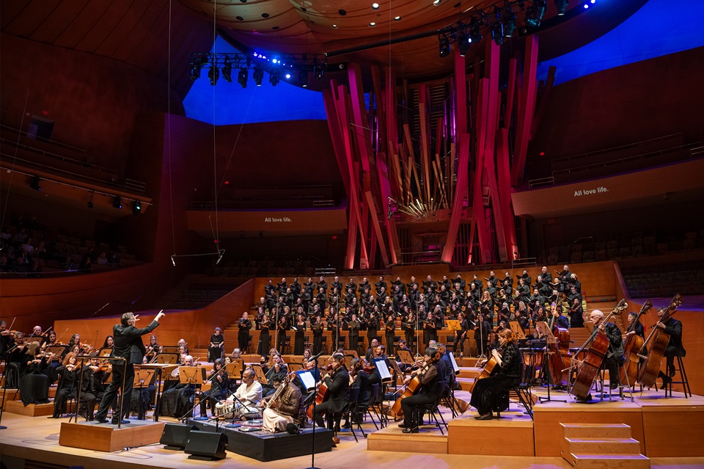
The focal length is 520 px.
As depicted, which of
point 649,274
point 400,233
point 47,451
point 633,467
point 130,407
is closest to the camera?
point 633,467

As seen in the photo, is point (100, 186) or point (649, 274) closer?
point (649, 274)

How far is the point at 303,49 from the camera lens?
18297mm

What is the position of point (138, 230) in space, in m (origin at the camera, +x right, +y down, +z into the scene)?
(-7.78, -0.16, 19.11)

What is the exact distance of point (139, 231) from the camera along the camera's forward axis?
1906 centimetres

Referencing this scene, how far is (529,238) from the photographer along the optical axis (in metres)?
19.4

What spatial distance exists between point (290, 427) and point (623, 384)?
159 inches

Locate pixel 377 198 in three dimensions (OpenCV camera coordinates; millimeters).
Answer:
(940, -1335, 19500)

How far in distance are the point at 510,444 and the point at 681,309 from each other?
244 inches

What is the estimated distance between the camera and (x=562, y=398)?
6.58 m

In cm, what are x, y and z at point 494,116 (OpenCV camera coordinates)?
(475, -393, 1747)

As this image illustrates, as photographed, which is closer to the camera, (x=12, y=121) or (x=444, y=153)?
(x=12, y=121)

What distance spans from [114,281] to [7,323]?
12.6 feet

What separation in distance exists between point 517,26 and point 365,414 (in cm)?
1362

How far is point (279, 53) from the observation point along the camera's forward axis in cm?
1822

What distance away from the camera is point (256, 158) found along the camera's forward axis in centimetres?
2188

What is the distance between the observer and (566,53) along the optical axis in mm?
19234

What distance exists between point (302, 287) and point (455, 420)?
12.0m

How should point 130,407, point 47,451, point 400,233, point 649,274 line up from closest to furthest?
1. point 47,451
2. point 130,407
3. point 649,274
4. point 400,233

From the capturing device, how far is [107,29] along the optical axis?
17.3 meters

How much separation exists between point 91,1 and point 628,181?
17.2 metres

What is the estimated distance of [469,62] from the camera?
733 inches

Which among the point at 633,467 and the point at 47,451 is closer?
the point at 633,467
